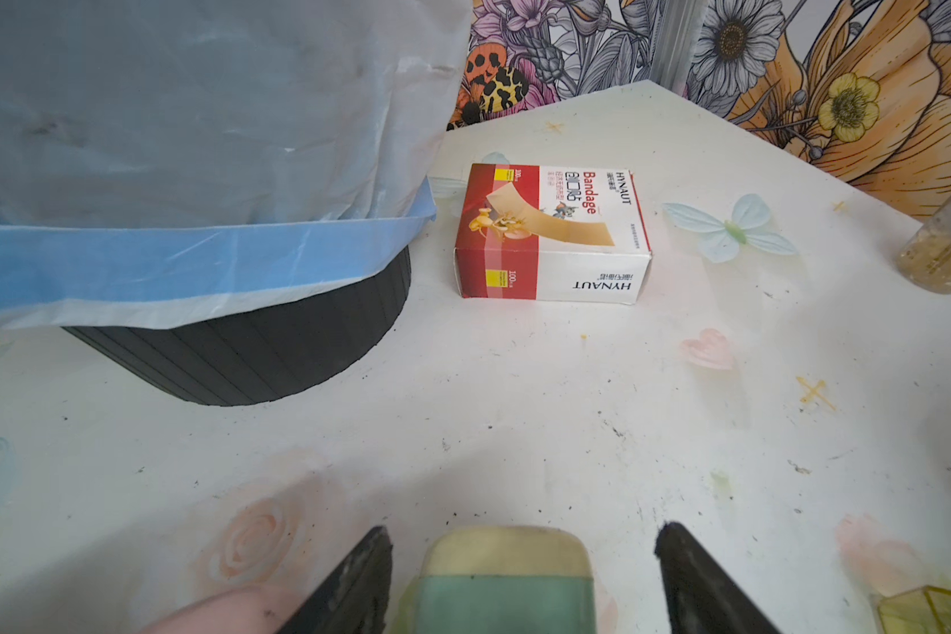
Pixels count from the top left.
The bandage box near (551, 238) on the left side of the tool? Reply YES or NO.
NO
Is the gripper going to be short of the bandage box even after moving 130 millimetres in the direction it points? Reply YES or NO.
YES
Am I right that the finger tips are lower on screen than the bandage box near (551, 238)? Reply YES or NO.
YES
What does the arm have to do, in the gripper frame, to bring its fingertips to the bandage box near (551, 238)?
15 millimetres to the right / 22 millimetres up / 200 millimetres forward
